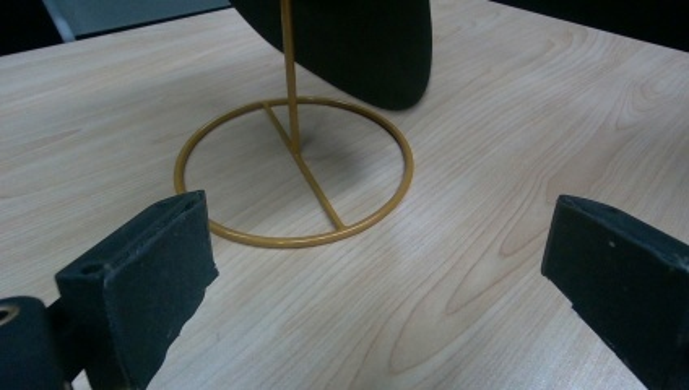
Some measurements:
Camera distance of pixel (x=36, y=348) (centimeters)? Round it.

5 centimeters

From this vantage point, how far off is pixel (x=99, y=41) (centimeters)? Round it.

40 centimeters

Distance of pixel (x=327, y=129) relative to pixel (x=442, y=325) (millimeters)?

170 millimeters

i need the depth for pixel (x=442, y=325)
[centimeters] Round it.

16 centimeters

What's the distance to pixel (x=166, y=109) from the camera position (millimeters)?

293 millimeters

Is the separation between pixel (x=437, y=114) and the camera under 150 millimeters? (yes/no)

No

